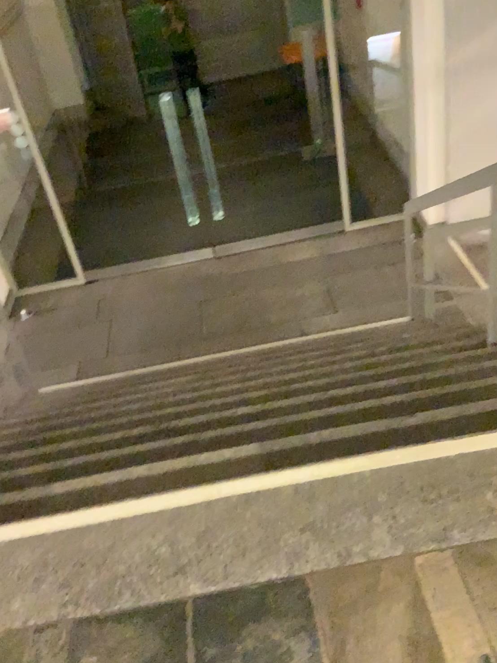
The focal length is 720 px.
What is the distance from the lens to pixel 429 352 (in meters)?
3.31

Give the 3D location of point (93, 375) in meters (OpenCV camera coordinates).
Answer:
(-1.02, 0.29, 4.70)

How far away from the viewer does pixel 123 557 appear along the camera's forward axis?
1.77m

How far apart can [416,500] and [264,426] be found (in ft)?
2.86

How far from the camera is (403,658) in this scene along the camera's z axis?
56.8 inches

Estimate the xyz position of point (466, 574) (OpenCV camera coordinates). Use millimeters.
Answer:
(475, 529, 1569)

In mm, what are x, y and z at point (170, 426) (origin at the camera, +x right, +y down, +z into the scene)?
(-312, 380, 2876)

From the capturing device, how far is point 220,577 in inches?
65.6

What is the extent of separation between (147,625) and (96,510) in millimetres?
384

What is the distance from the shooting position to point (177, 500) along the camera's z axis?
188 cm

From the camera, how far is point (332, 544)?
169cm

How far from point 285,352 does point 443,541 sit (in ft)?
8.64

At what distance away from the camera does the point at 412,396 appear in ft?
8.25

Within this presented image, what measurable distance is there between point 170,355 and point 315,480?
10.2 ft

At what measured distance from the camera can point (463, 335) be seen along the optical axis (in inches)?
141

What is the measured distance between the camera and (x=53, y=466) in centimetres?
257
